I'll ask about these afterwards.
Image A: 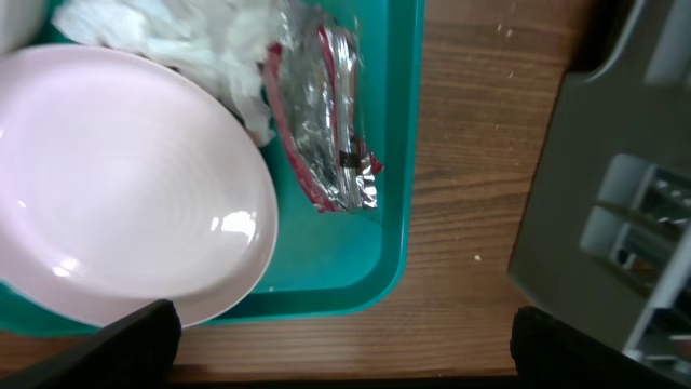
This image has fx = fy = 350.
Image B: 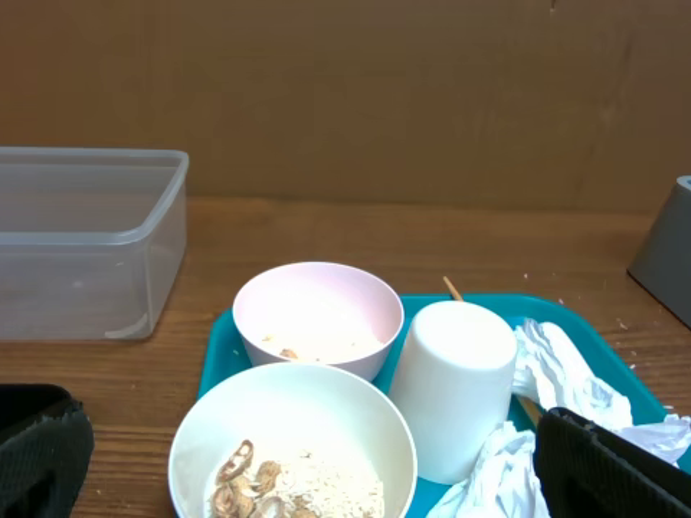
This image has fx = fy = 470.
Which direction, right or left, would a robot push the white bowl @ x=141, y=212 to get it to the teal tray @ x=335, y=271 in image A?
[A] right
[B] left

[A] right

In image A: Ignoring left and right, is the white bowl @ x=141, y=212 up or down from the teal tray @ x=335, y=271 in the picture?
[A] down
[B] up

[B] up

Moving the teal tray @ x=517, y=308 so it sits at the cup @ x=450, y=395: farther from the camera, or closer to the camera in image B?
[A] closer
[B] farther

[A] closer

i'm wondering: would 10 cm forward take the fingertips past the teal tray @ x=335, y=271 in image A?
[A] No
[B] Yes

[A] No

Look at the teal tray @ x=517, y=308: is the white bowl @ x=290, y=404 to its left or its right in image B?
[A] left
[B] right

[A] left

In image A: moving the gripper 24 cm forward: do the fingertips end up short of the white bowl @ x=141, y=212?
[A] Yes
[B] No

[B] No

